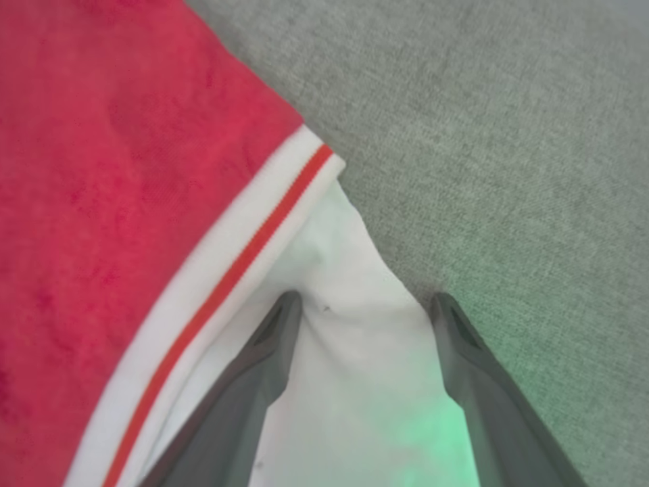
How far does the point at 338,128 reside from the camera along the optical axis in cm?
10.3

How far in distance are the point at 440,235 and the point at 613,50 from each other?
0.087 meters

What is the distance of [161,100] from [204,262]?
4.5cm

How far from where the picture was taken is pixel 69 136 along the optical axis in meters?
0.098

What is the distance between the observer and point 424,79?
0.104m

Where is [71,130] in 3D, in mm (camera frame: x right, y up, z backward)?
(-67, 30, -98)

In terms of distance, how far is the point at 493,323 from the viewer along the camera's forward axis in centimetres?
9.6

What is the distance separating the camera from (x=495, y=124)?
10.2 centimetres

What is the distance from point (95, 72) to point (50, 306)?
2.49 inches

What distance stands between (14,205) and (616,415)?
0.606ft

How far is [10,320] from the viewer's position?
9.4cm

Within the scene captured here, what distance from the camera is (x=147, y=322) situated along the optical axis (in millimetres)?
91

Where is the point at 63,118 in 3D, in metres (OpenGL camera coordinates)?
(-0.069, 0.033, -0.098)

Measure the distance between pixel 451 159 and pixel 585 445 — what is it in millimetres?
98

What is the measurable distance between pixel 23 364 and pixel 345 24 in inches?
5.19

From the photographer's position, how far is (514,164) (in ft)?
0.331

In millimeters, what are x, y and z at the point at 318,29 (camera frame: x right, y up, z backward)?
(-2, 64, -107)

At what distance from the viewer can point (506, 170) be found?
3.96 inches
